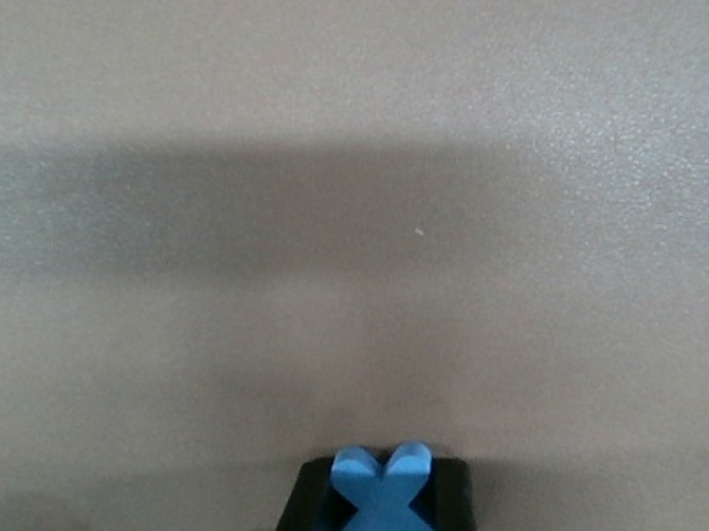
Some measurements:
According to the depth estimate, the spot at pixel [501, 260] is 0.15m from the camera.
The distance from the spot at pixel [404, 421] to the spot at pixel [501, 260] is 0.04m.
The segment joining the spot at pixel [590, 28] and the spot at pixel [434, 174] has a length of 0.05m.
